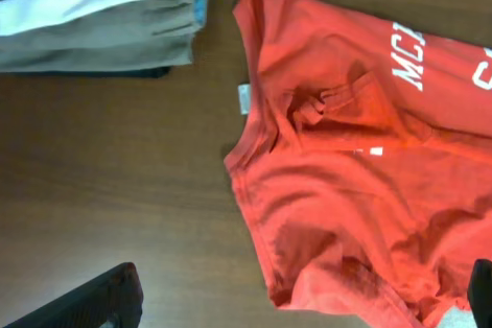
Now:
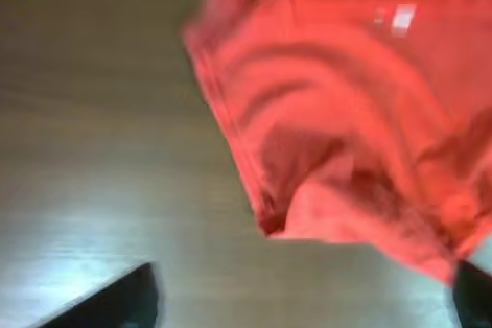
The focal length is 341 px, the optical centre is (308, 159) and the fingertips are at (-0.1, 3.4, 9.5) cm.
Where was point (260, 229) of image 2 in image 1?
[271, 301]
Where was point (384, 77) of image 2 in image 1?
[364, 189]
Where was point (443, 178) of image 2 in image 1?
[410, 263]
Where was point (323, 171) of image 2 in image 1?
[320, 257]
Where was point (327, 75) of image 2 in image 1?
[323, 188]
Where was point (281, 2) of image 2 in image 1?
[292, 139]
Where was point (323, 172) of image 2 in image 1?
[320, 259]
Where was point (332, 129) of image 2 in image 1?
[327, 226]
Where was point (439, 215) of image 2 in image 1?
[409, 292]
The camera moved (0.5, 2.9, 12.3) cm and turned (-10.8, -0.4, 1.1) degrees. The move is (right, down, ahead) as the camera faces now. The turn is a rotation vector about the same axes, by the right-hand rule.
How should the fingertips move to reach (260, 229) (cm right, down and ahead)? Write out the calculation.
In image 1: (271, 301)
Lens distortion: small
With the camera's turn undone = (271, 301) rotated by (10.8, 0.4, -1.1) degrees = (277, 231)
Disparity in x = 277 - 260 = 17 px
Pixels from centre = 277 - 308 = -31 px
Depth = (focal length × move right - pixels from centre × move ahead) / disparity = (341 × 0.5 - (-31) × 12.3) / 17 = (170.5 - (-381.3)) / 17 = 551.8 / 17 = 32.5 cm
Right of the camera = (x - centre x) × depth / focal length = (260 - 308) × 32.5 / 341 = -4.6 cm
Down from the camera = (y - centre y) × depth / focal length = (229 - 159) × 32.5 / 341 = 6.7 cm
From the fingertips = (right, down, depth) - fingertips = (-4.6, 6.7, 32.5) - (-0.1, 3.4, 9.5) = (-4.5, 3.3, 23.0) cm
Between the fingers? no
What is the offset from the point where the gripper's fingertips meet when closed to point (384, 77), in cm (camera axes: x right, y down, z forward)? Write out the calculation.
In image 1: (364, 189)
Lens distortion: small
With the camera's turn undone = (364, 189) rotated by (10.8, 0.4, -1.1) degrees = (366, 123)
Disparity in y = 123 - 77 = 46 px
Pixels from centre = 123 - 159 = -36 px
Depth = (focal length × move down - pixels from centre × move ahead) / disparity = (341 × 2.9 - (-36) × 12.3) / 46 = (988.9 - (-442.8)) / 46 = 1431.7 / 46 = 31.1 cm
Right of the camera = (x - centre x) × depth / focal length = (384 - 308) × 31.1 / 341 = 6.9 cm
Down from the camera = (y - centre y) × depth / focal length = (77 - 159) × 31.1 / 341 = -7.5 cm
From the fingertips = (right, down, depth) - fingertips = (6.9, -7.5, 31.1) - (-0.1, 3.4, 9.5) = (7.0, -10.9, 21.6) cm
Between the fingers? no
